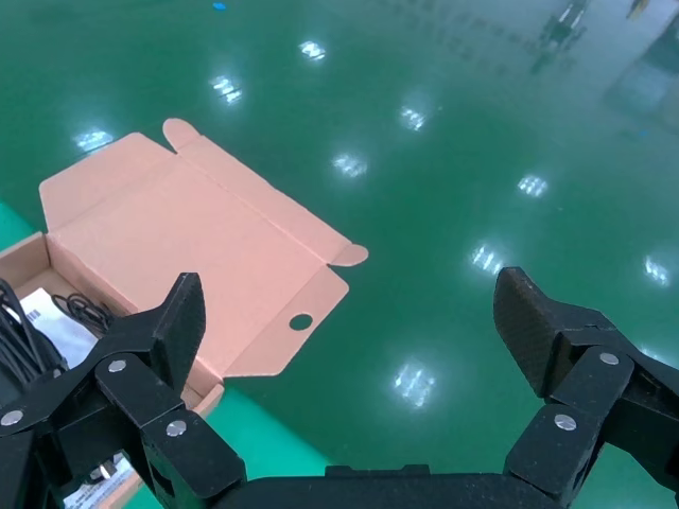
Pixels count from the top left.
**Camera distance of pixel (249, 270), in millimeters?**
approximately 472 millimeters

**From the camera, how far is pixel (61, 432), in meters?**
approximately 0.088 meters

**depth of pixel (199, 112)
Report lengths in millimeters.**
approximately 602 millimeters

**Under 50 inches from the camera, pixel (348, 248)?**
yes

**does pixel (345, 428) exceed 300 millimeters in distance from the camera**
yes

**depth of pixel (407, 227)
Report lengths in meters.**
approximately 0.567 meters

